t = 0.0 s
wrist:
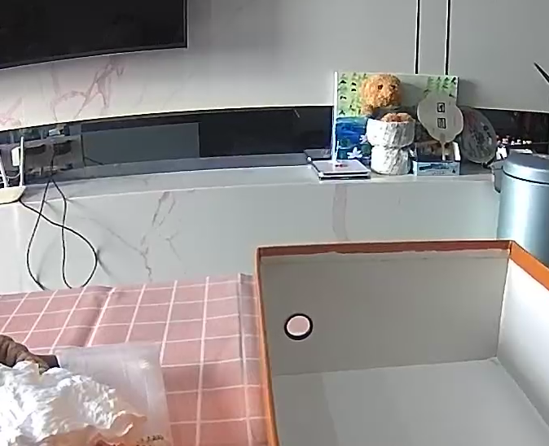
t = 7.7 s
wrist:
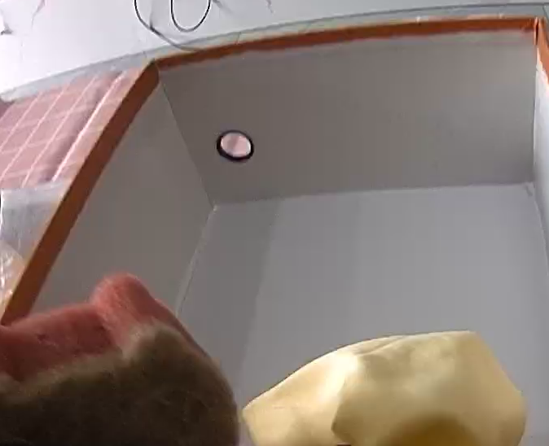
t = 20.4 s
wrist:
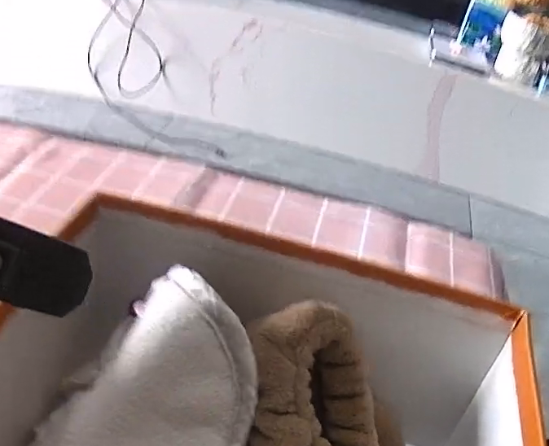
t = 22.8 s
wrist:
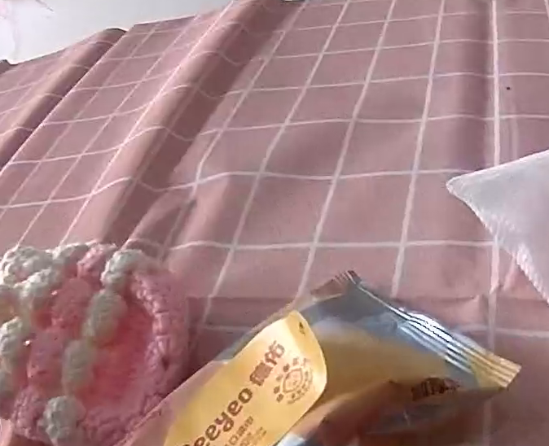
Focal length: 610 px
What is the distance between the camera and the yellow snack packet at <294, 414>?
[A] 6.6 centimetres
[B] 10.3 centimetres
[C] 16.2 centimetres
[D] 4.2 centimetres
C
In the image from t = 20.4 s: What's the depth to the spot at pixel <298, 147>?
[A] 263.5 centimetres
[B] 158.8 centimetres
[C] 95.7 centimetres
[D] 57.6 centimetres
B
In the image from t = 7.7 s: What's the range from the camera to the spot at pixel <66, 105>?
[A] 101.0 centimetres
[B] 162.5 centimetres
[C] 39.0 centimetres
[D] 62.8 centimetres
D
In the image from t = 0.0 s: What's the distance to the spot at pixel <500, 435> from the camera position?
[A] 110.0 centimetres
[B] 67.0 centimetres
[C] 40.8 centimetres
C
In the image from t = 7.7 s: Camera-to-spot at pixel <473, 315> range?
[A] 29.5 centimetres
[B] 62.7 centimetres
A
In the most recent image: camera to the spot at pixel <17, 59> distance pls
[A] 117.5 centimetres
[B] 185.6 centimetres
B
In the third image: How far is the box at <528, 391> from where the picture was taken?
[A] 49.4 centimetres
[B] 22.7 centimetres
B
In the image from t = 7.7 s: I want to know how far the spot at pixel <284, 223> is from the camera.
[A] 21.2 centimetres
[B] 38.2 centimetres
B
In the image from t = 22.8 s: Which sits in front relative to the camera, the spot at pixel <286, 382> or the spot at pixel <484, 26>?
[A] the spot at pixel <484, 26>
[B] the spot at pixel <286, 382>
B
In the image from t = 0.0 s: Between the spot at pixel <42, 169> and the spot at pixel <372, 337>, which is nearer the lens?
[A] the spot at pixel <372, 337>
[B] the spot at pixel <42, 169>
A
